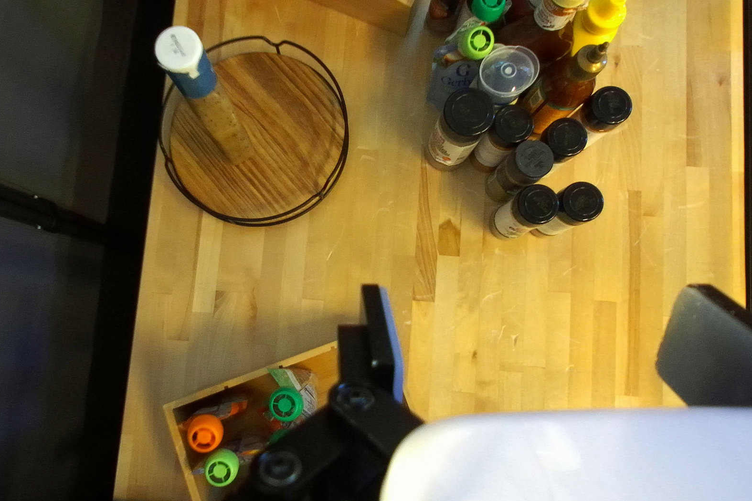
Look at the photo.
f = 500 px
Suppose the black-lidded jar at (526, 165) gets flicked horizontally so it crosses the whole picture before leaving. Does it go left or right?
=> Left.
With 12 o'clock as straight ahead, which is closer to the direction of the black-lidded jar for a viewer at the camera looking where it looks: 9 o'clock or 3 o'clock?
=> 3 o'clock.
